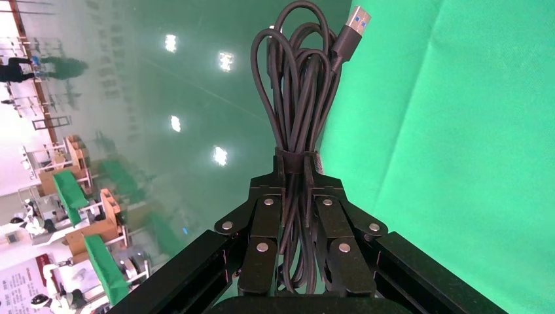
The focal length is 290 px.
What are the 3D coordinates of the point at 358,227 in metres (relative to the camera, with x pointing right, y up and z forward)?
(0.030, -0.025, 0.107)

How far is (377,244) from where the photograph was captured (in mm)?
100

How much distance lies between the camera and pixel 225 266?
0.333 feet

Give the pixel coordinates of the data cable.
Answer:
(298, 124)

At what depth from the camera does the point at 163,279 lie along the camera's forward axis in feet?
0.272

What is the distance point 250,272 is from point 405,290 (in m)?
0.051

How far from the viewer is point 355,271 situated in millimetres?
84

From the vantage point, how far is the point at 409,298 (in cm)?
9.0

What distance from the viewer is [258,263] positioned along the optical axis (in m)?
0.087

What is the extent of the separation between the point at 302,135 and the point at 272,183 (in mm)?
34

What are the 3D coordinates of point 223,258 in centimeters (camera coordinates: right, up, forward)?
(-1.9, -3.5, 10.0)

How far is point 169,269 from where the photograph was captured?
86mm

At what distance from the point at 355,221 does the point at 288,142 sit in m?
0.066

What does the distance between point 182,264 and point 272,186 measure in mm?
60

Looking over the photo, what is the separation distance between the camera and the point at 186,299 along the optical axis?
0.085 m
